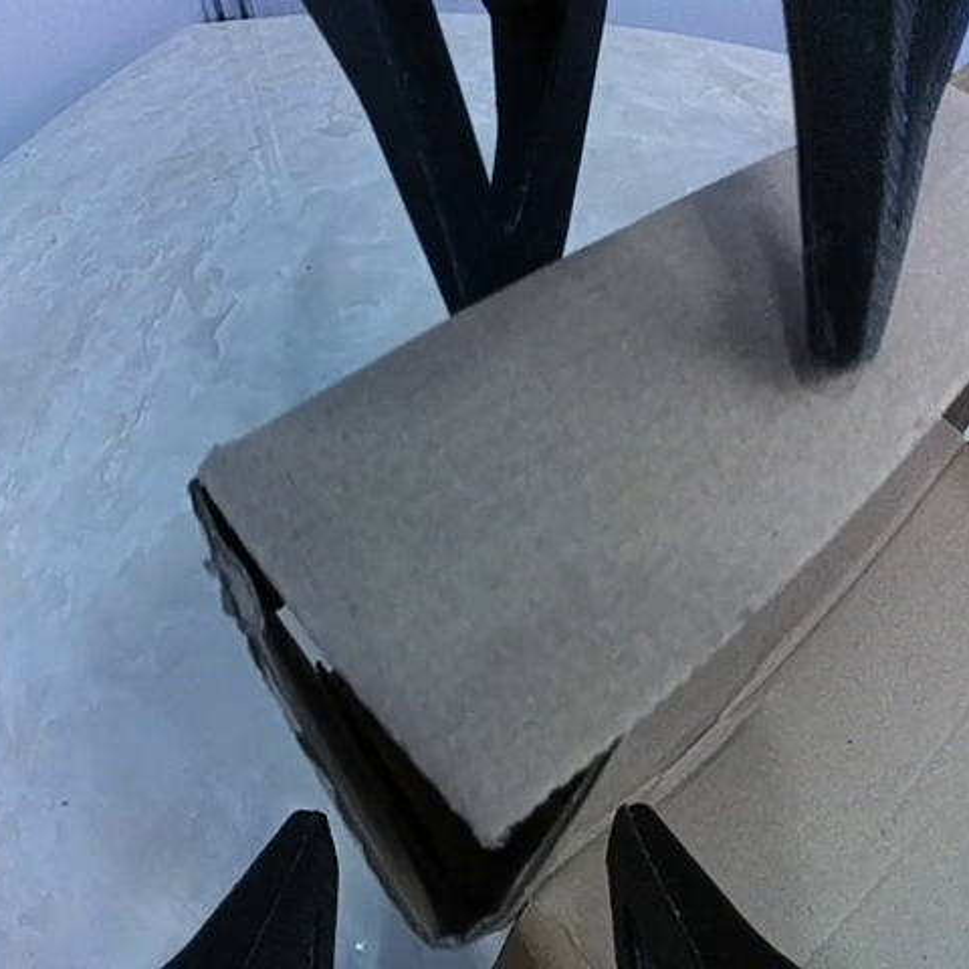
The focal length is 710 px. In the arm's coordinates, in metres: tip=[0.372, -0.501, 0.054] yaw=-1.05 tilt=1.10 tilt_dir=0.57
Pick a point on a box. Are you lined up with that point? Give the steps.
Box: pixel (513, 564)
Spot straight below the gripper: (469, 838)
Gap right in the image ≈ 0.009 m
Gap up in the image ≈ 0.013 m
Image right, in the arm's axes = (cos(yaw), sin(yaw)) = (cos(-1.05), sin(-1.05)) = (0.498, -0.867)
Image up, in the arm's axes = (-sin(yaw), cos(yaw)) = (0.867, 0.498)
Move = gap right · image right + gap up · image up = 0.009 · (0.498, -0.867) + 0.013 · (0.867, 0.498) = (0.016, -0.001) m
Target = tip + move = (0.372, -0.501) + (0.016, -0.001) = (0.388, -0.502) m
Length of the move = √(0.016² + (-0.001)²) = 0.016 m
Lined up (within 0.02 m)? 0.016 < 0.02, so yes
